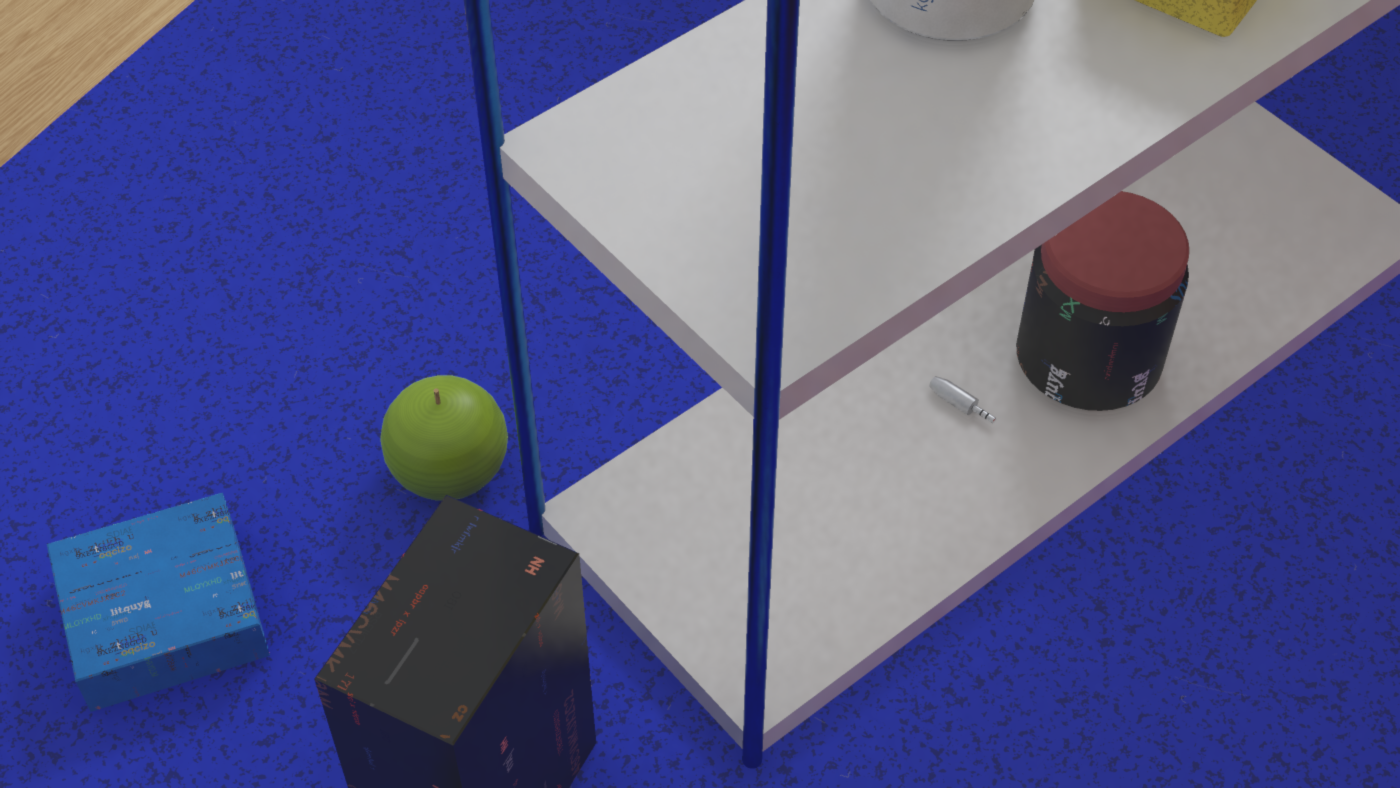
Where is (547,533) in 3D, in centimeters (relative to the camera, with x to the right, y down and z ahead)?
(-7.7, 7.1, 101.5)

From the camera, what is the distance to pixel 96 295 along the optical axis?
3.671ft

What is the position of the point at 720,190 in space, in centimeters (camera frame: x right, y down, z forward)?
(0.8, -8.0, 78.5)

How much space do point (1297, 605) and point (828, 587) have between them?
0.235 meters

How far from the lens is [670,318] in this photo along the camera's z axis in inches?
29.64

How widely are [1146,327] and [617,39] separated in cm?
41.9

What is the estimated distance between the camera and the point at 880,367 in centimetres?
106.4

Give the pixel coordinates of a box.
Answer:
(466, 664)

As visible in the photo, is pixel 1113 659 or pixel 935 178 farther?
pixel 1113 659

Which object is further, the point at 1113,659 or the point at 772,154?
the point at 1113,659

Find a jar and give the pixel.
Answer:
(1104, 304)

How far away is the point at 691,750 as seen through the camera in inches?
37.24

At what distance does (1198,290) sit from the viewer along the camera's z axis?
3.599ft

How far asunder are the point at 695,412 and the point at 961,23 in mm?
296

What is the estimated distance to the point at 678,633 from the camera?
96.5cm

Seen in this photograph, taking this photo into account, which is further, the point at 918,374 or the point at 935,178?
the point at 918,374

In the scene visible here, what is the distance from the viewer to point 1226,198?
1.139 metres

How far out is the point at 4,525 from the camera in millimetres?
1025

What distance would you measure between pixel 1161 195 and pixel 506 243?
458mm
